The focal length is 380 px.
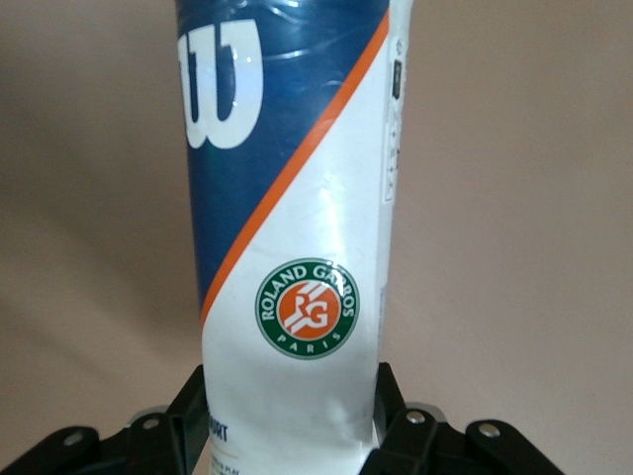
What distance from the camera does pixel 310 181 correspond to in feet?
0.329

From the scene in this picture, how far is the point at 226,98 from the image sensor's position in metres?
0.097

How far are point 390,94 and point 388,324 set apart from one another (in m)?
0.244

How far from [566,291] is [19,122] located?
0.449m

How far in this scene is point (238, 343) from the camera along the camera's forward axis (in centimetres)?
11.4

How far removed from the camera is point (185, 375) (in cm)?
28.1

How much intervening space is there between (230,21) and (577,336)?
42.6 cm

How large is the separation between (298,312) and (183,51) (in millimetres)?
79

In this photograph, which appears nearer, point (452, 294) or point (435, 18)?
point (435, 18)

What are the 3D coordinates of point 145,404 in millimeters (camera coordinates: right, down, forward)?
(-126, 121, 277)

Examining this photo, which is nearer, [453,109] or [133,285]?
[133,285]

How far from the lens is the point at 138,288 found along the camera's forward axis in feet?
0.852

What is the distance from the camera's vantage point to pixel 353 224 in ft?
0.349

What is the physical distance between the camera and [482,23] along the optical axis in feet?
0.937

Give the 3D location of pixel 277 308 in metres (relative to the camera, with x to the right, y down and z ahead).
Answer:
(-0.012, 0.020, 0.109)

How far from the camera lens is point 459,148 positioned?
302 mm

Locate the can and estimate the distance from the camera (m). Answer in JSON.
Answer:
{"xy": [288, 227], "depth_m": 0.103}

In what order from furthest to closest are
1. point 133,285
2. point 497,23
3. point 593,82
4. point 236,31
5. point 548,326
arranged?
point 548,326, point 593,82, point 497,23, point 133,285, point 236,31
